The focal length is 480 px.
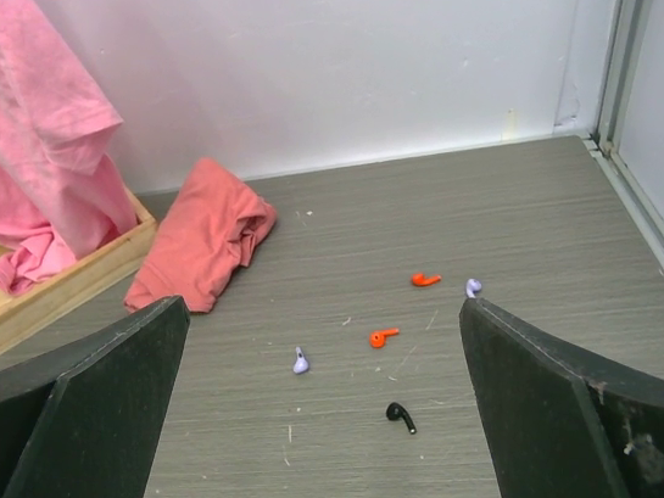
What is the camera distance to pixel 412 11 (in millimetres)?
624

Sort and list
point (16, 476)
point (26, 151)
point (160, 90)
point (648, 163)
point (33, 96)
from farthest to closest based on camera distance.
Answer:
point (160, 90) > point (648, 163) > point (26, 151) > point (33, 96) > point (16, 476)

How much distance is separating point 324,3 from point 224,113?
226 mm

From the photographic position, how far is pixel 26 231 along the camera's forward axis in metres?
0.728

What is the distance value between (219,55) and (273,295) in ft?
1.176

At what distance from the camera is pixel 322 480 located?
0.407 metres

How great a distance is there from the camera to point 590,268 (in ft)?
1.680

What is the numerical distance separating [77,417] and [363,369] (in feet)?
1.345

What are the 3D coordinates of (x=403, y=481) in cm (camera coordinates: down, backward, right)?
(19.2, -39.3, 5.9)

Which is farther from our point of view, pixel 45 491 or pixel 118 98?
pixel 118 98

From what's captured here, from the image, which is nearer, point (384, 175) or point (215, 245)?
point (215, 245)

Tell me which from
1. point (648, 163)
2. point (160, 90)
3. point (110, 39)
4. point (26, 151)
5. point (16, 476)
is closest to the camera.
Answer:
point (16, 476)

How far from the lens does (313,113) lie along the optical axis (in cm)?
73.2

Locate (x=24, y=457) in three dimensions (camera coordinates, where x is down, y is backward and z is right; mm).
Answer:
(32, -72, -47)

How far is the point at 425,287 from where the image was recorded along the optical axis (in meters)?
0.539

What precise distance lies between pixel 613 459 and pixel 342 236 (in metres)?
0.564

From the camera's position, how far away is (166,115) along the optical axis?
2.456 ft

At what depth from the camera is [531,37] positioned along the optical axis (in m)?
0.635

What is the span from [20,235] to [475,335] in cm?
78.5

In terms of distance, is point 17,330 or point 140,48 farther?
point 140,48

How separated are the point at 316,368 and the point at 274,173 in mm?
402

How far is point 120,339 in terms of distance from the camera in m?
0.105

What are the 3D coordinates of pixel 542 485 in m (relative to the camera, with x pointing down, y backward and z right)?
(0.047, -0.094, 0.042)
